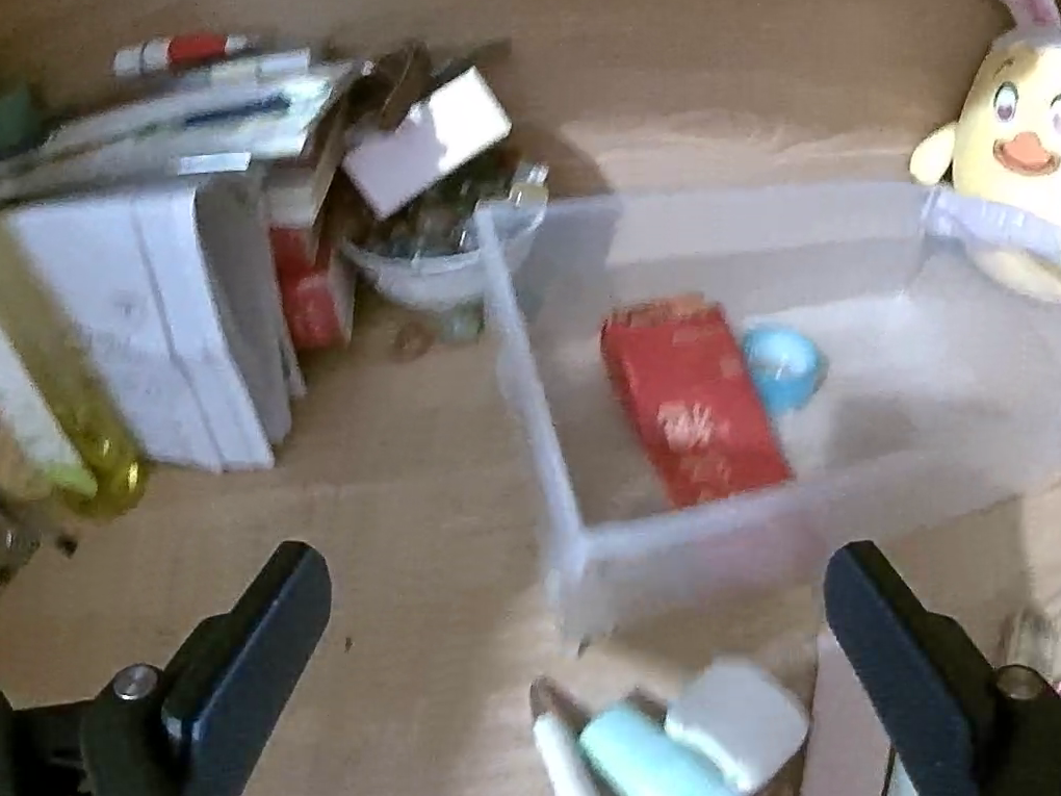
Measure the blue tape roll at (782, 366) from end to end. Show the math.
True span ≈ 4.1 cm
Endpoints: (770, 323), (804, 405)
Apparent span = sqrt((804 - 770)^2 + (405 - 323)^2) = 89 px
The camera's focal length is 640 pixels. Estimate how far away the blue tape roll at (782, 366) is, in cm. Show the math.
Depth = focal length * true span / apparent span = 640 * 4.1 / 89 = 29.5 cm
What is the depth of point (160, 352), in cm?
20.4
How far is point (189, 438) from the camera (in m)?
0.239
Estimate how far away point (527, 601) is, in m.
0.219
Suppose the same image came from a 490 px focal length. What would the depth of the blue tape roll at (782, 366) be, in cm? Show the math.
Depth = focal length * true span / apparent span = 490 * 4.1 / 89 = 22.6 cm
